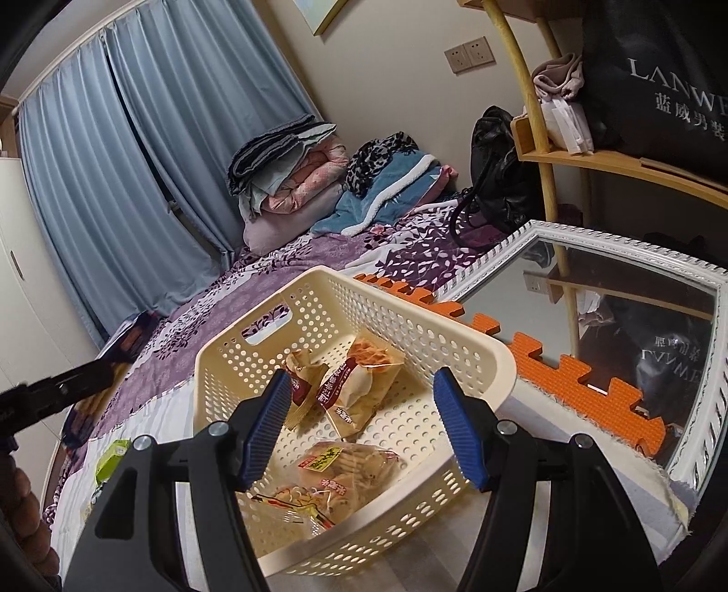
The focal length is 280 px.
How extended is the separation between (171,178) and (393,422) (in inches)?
60.12

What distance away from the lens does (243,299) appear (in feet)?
3.170

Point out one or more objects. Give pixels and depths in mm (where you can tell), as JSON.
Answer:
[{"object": "orange foam mat", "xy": [569, 387], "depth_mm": 179}, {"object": "clear biscuit pack", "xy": [346, 465]}, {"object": "white-framed mirror", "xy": [614, 319]}]

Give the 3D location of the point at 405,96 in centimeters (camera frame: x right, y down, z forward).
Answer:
(16.4, -78.7, 86.8)

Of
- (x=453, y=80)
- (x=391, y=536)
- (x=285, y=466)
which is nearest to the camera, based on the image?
(x=391, y=536)

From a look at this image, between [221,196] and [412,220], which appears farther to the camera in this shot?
[221,196]

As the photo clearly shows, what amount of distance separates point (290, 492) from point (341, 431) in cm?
9.8

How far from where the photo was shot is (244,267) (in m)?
1.267

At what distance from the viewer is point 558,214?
41.2 centimetres

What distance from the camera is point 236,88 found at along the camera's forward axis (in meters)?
1.155

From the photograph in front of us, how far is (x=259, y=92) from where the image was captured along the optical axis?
1254 mm

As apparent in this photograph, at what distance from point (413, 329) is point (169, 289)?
1577 mm

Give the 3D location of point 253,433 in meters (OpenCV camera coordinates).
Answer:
(-0.033, 0.040, 0.074)

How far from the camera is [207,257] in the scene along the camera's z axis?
129.9 centimetres

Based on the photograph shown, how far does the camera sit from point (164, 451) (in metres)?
0.062

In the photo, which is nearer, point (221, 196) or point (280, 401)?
point (280, 401)

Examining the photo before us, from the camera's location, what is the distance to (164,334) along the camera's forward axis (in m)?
1.076

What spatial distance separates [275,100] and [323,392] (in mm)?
1712
